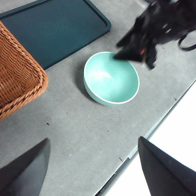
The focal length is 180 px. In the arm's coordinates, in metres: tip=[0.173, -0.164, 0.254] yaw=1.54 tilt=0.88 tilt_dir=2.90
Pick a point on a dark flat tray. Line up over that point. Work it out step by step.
Dark flat tray: at (55, 28)
Spot straight below the gripper: (63, 178)
Error right in the picture ≈ -0.046 m
Error up in the picture ≈ 0.327 m
Picture right, in the arm's axes = (cos(yaw), sin(yaw)) = (cos(1.54), sin(1.54)) = (0.031, 1.000)
Picture up, in the arm's axes = (-sin(yaw), cos(yaw)) = (-1.000, 0.031)
Move = error right × picture right + error up × picture up = -0.046 × (0.031, 1.000) + 0.327 × (-1.000, 0.031) = (-0.328, -0.036) m
New position = tip + move = (0.173, -0.164) + (-0.328, -0.036) = (-0.155, -0.200) m
Distance to move = √((-0.328)² + (-0.036)²) = 0.330 m
Lined up before the move (within 0.02 m)? 0.330 ≥ 0.02, so no
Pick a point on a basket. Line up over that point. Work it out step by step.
Basket: at (10, 77)
Spot straight below the gripper: (63, 178)
Error right in the picture ≈ -0.117 m
Error up in the picture ≈ 0.175 m
Picture right, in the arm's axes = (cos(yaw), sin(yaw)) = (cos(1.54), sin(1.54)) = (0.031, 1.000)
Picture up, in the arm's axes = (-sin(yaw), cos(yaw)) = (-1.000, 0.031)
Move = error right × picture right + error up × picture up = -0.117 × (0.031, 1.000) + 0.175 × (-1.000, 0.031) = (-0.179, -0.112) m
New position = tip + move = (0.173, -0.164) + (-0.179, -0.112) = (-0.006, -0.276) m
Distance to move = √((-0.179)² + (-0.112)²) = 0.211 m
Lined up before the move (within 0.02 m)? 0.211 ≥ 0.02, so no
